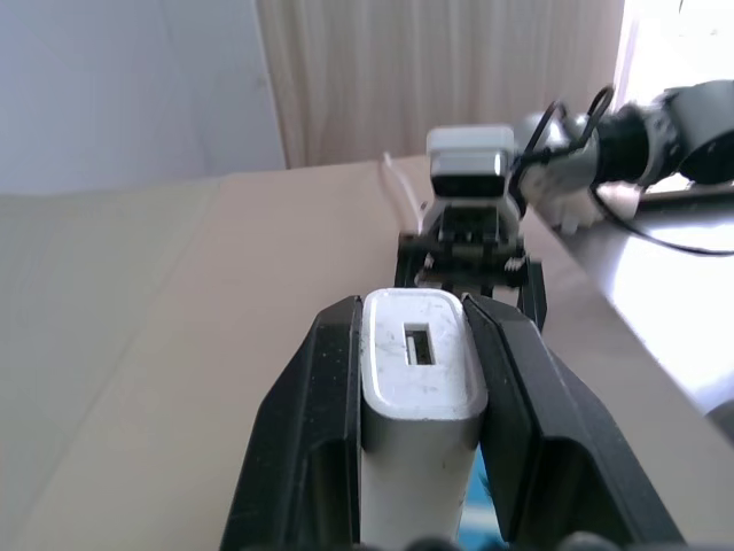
Question: The surface at x=656, y=169 from the surface at x=485, y=154, distance? I need it in inches. Leave out the unit.
Answer: 6.3

Question: Which of the surface at x=436, y=348 and the surface at x=711, y=79 is at the front, depth-wise?
Answer: surface at x=436, y=348

Question: How do the surface at x=371, y=400 and the surface at x=672, y=406 compare, which is closer to the camera?
Answer: surface at x=371, y=400

Question: I need the actual distance from the surface at x=711, y=79 to the surface at x=371, y=400, not the on-screen one. I need it in inches. Leave out the unit.
Answer: 14.7

